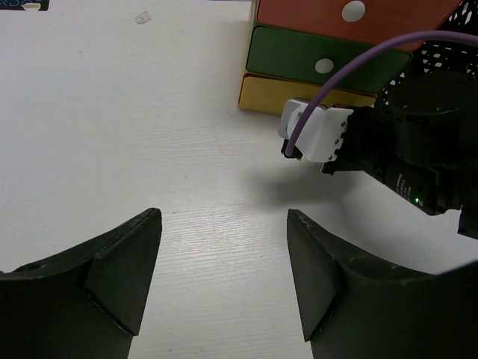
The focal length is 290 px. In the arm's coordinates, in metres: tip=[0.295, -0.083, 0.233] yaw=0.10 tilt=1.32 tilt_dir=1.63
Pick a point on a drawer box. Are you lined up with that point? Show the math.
Drawer box: at (387, 19)
Spot straight below the gripper: (201, 274)
Offset right in the image ~ 0.166 m
Offset up in the image ~ 0.227 m
Image right, in the arm's axes = (cos(yaw), sin(yaw)) = (cos(0.10), sin(0.10)) = (0.995, 0.100)
Image up, in the arm's axes = (-sin(yaw), cos(yaw)) = (-0.100, 0.995)
Move = offset right * image right + offset up * image up = 0.166 * (0.995, 0.100) + 0.227 * (-0.100, 0.995) = (0.142, 0.242) m
Goal = tip + move = (0.295, -0.083) + (0.142, 0.242) = (0.437, 0.159) m
Length of the move = sqrt(0.142**2 + 0.242**2) = 0.281 m
Lined up (within 0.02 m)? 0.281 >= 0.02, so no
